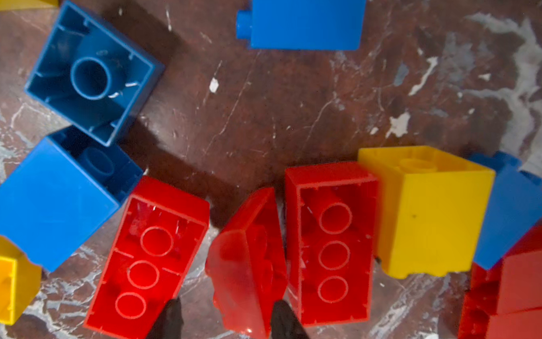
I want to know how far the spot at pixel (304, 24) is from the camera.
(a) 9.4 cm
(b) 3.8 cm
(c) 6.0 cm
(a) 9.4 cm
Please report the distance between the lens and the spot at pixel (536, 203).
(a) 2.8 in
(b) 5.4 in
(b) 5.4 in
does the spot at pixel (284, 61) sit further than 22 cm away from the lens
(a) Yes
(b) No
(b) No
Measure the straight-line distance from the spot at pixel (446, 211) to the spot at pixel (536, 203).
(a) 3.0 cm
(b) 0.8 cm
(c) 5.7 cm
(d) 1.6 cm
(c) 5.7 cm
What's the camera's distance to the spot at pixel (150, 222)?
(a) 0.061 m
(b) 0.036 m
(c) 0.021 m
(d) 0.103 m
(d) 0.103 m
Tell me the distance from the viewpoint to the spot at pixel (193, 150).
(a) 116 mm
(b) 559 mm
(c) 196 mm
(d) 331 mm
(a) 116 mm
